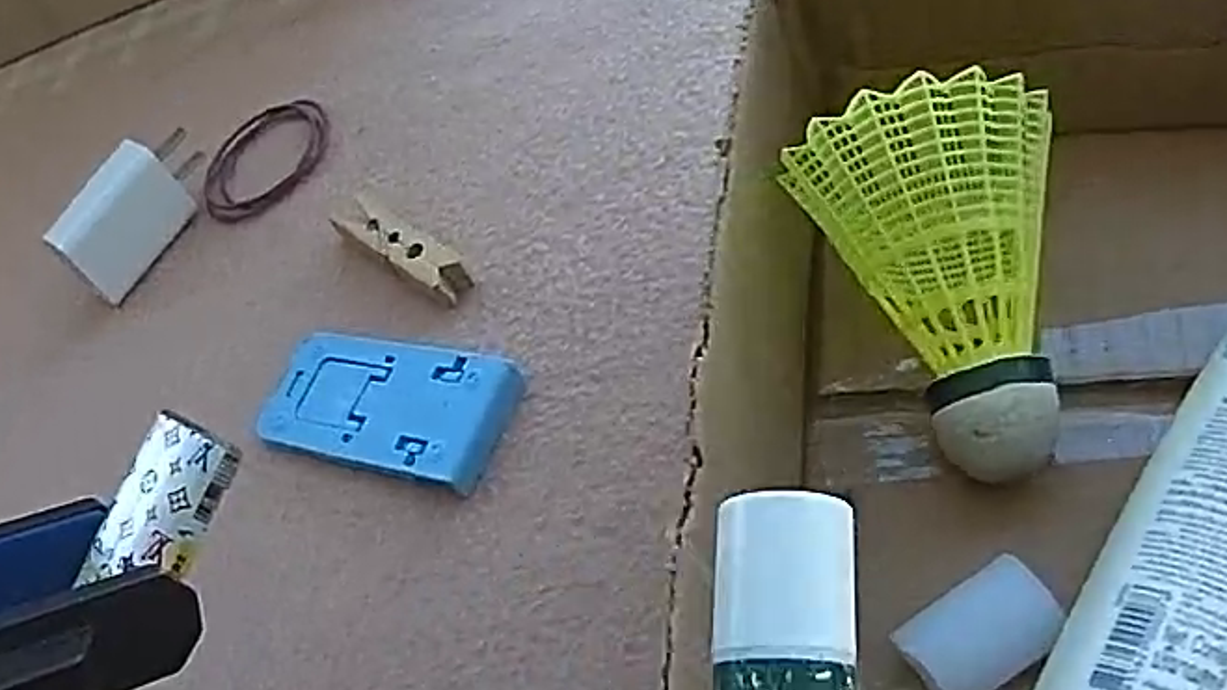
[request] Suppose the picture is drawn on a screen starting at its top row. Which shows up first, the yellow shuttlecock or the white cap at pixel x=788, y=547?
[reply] the yellow shuttlecock
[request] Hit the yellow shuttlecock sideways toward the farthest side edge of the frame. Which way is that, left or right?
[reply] left
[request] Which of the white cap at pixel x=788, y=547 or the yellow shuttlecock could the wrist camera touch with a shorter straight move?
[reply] the white cap
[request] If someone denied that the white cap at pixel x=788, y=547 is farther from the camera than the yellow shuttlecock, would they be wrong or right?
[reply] right
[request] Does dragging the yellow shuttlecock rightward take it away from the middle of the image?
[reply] yes
